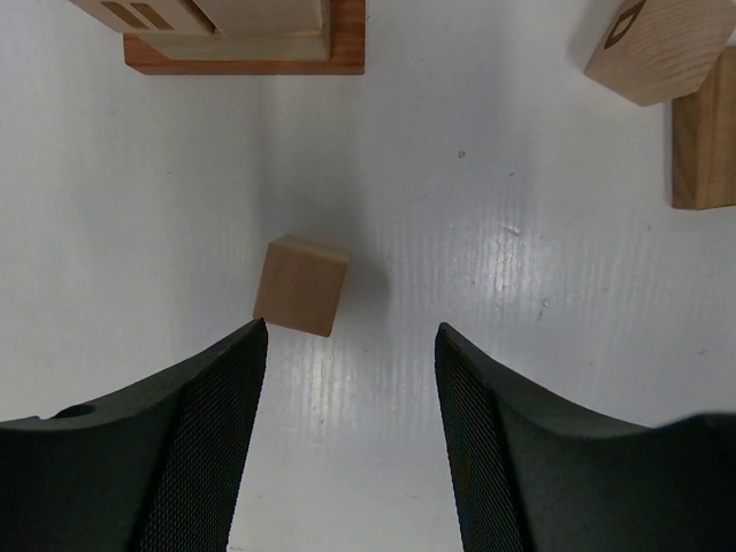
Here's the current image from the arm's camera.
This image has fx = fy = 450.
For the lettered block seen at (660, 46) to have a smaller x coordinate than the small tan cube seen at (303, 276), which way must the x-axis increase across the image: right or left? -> left
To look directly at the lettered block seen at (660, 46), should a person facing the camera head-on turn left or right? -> left
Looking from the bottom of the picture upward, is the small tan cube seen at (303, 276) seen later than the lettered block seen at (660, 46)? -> no
